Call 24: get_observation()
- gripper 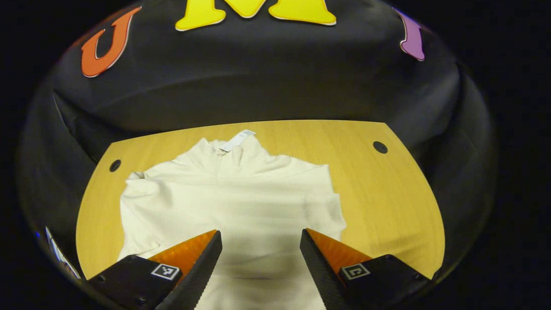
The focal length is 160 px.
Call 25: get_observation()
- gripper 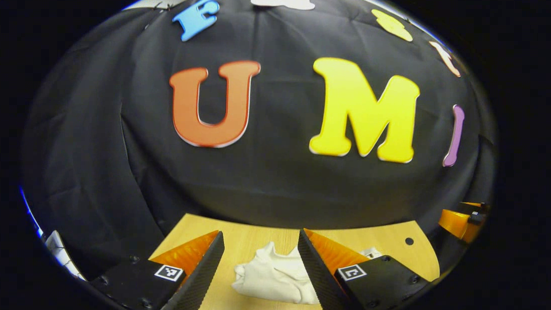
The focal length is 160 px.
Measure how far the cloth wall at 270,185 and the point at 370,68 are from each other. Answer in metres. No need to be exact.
The 3D distance between the cloth wall at 270,185 and the point at 370,68 comes to 0.41 m.
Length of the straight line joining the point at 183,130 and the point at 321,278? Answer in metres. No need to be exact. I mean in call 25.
The distance of the point at 183,130 from the point at 321,278 is about 0.43 m.
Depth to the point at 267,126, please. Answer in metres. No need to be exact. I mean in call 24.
The distance between the camera and the point at 267,126 comes out to 0.46 m.
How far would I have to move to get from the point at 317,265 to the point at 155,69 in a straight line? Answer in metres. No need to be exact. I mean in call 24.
The segment joining the point at 317,265 and the point at 155,69 has a length of 0.49 m.
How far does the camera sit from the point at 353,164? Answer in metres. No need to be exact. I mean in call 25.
Judging by eye, the point at 353,164 is 0.37 m from the camera.
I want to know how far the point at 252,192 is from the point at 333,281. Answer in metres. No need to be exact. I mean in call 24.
The straight-line distance between the point at 252,192 and the point at 333,281 is 0.25 m.
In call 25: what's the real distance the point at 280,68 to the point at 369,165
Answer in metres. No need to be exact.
The direct distance between the point at 280,68 and the point at 369,165 works out to 0.34 m.
